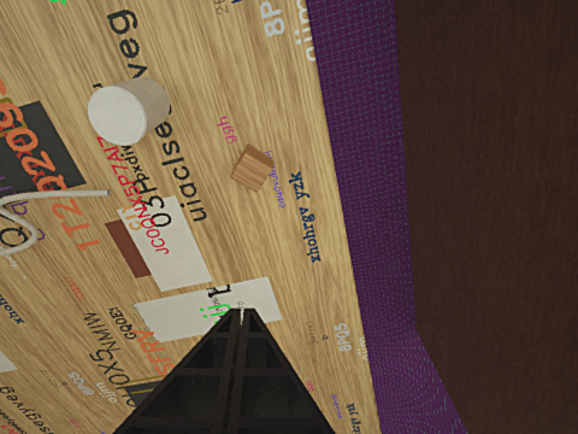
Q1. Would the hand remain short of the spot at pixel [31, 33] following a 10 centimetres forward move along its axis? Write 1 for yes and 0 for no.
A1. 1

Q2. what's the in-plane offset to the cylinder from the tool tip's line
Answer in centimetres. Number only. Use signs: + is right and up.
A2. -10, 4

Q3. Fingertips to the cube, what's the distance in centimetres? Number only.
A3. 21

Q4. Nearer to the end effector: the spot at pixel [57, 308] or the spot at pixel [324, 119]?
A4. spot at pixel [324, 119]

